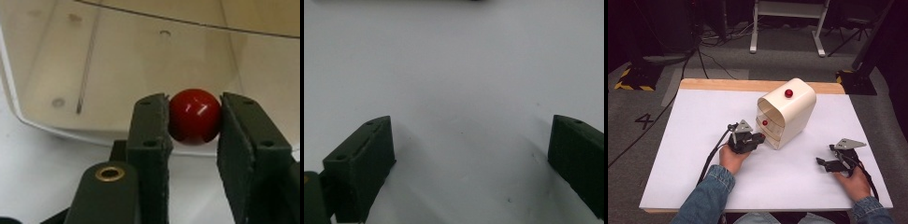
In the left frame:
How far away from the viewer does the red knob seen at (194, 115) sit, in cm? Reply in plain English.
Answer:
Measured from the camera, the red knob seen at (194, 115) is 10.3 cm away.
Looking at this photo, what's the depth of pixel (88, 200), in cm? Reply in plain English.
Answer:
The distance from the camera to pixel (88, 200) is 6.6 cm.
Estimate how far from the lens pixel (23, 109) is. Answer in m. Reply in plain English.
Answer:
From the viewpoint of this photo, pixel (23, 109) is 0.130 m away.
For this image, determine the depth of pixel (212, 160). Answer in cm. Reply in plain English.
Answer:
From where the picture was taken, pixel (212, 160) is about 15.9 cm away.
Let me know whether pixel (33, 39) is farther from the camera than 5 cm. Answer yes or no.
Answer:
Yes.
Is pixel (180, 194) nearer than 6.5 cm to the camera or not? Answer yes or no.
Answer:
No.
